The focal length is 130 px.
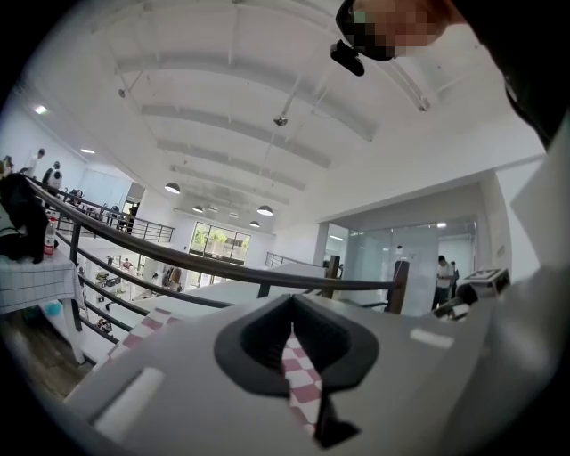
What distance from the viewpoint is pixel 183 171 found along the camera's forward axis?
397.5 cm

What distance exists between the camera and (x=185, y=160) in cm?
364.4

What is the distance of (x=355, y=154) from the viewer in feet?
8.381

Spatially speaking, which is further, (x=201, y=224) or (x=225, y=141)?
(x=201, y=224)

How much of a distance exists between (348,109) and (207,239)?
608.1 cm

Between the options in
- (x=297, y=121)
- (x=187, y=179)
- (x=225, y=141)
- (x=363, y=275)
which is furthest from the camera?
(x=187, y=179)

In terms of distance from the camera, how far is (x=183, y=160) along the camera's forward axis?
3651 mm

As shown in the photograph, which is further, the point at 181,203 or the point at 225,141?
the point at 181,203

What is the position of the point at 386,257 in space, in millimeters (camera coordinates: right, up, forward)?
(2849, -855, 3348)

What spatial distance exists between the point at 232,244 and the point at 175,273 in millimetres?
2645

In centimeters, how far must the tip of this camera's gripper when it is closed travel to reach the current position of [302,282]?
76.6

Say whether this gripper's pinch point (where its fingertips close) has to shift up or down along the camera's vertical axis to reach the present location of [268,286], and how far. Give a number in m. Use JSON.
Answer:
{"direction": "down", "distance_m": 0.284}

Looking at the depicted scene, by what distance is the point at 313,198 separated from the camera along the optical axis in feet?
13.132

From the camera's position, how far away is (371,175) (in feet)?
6.804

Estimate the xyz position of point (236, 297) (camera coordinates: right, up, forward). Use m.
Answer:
(-0.780, -1.035, 1.825)

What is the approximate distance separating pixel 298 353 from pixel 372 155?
293.1 centimetres

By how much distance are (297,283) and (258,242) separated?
200.14 inches

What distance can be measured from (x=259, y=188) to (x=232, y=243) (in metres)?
2.527

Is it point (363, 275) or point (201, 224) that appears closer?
point (363, 275)

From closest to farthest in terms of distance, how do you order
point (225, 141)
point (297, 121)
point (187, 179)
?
point (297, 121) < point (225, 141) < point (187, 179)

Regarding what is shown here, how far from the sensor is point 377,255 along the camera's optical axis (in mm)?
3666

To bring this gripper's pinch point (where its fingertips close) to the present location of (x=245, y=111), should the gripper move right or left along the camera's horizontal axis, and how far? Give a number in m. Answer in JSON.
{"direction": "left", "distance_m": 0.927}

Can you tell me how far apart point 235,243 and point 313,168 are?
4.147 meters

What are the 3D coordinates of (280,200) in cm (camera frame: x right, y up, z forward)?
(-30.0, 112.2, 540.8)

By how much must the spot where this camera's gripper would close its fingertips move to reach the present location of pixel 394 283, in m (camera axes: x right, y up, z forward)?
(1.250, -0.602, 1.172)

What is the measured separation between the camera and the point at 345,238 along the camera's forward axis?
4460mm

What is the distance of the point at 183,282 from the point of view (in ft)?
14.015
